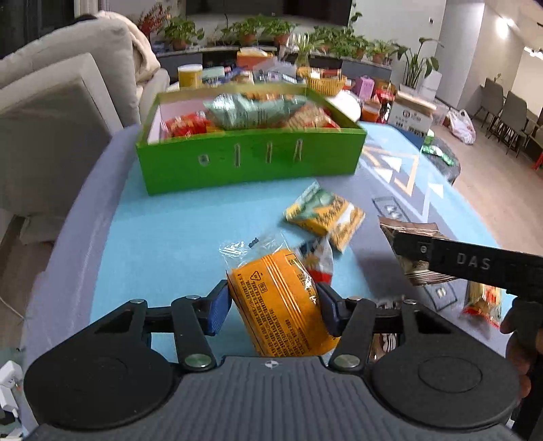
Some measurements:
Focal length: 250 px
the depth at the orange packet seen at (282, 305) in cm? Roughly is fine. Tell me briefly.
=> 13 cm or so.
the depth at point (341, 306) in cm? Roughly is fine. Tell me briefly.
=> 10 cm or so.
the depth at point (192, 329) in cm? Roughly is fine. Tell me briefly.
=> 8 cm or so.
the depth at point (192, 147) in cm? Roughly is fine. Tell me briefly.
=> 25 cm or so.
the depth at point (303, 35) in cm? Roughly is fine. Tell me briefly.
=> 195 cm or so.
